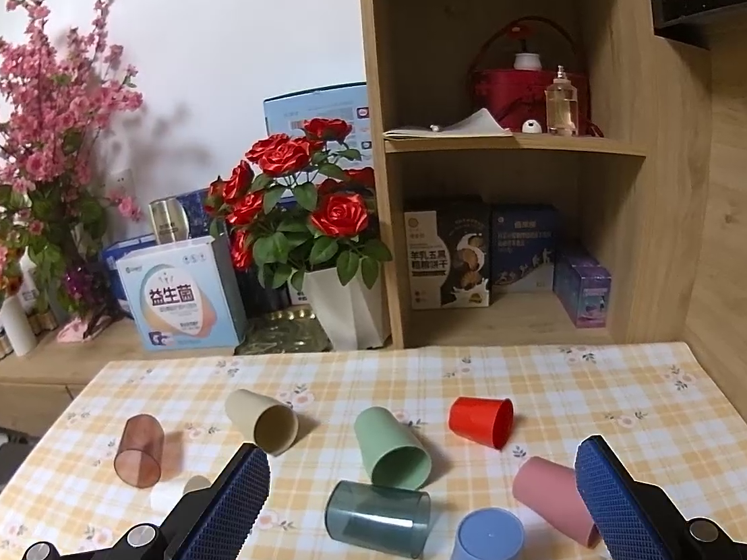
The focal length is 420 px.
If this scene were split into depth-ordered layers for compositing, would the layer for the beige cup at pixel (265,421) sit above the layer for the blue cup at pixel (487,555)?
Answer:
No.
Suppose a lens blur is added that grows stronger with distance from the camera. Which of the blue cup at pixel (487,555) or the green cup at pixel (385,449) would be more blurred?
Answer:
The green cup.
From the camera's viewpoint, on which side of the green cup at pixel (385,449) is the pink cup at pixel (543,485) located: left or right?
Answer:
Right.
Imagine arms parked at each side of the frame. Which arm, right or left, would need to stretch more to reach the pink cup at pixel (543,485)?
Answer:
Left.
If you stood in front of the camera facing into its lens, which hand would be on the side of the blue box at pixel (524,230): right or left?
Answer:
Left.
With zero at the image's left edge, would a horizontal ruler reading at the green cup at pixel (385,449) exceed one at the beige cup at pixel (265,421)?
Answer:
Yes.
